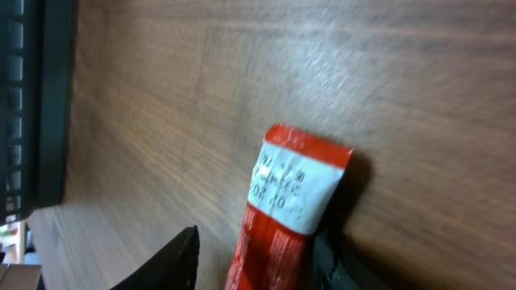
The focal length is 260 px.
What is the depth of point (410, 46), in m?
0.076
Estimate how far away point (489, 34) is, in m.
0.064
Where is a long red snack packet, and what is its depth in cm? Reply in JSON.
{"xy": [298, 171], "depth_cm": 8.9}
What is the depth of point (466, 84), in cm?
6.8
